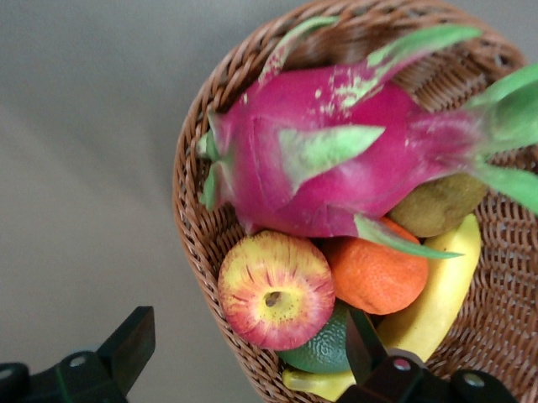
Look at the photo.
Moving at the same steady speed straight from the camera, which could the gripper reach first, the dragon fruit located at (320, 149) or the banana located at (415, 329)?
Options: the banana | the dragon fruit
the dragon fruit

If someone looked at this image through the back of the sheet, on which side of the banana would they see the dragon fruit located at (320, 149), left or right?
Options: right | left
right

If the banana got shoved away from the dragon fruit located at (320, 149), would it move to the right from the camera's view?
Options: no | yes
yes

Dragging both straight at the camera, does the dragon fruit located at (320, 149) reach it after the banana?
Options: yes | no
no

